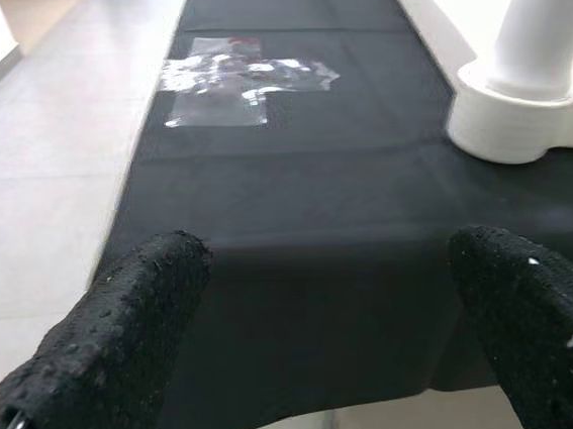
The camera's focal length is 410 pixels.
(1) How far back from the lens is the surface at (120, 364)? Report lengths in mm. Format: JSON
Solution: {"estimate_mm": 62}
(2) Work out which of the surface at (254, 330) and the surface at (501, 324) is closer to the camera. Format: JSON
Solution: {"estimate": "surface at (501, 324)"}
(3) How far is the surface at (141, 209) from where the picture was taken? Report lengths in mm. Format: JSON
Solution: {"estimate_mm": 191}
(4) how far away is the surface at (363, 258) from the camera in this shot
Report lengths in mm. Format: JSON
Solution: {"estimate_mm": 180}
(5) Does the surface at (427, 217) fall at a range of less than 300 millimeters from the camera? Format: JSON
Solution: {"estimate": true}
(6) Find the distance between the surface at (304, 57) and the camera. Report lengths in mm. Format: JSON
Solution: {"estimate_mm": 331}
(7) how far the surface at (141, 209) from the surface at (501, 324)
Report lengths in mm. Format: JSON
Solution: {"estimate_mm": 156}
(8) Please determine how far apart the surface at (427, 217) and the surface at (120, 364) are. Report lengths in mm. Format: JSON
Solution: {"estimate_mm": 153}
